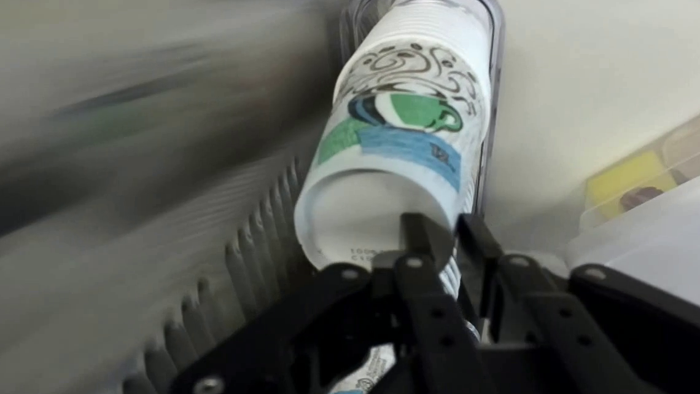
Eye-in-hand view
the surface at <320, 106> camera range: 0.337m
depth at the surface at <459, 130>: 0.188m
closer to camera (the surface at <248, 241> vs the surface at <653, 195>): The surface at <248, 241>
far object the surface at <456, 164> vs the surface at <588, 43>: The surface at <588, 43>
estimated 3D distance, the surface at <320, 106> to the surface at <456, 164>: 0.181m
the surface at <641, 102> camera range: 0.382m
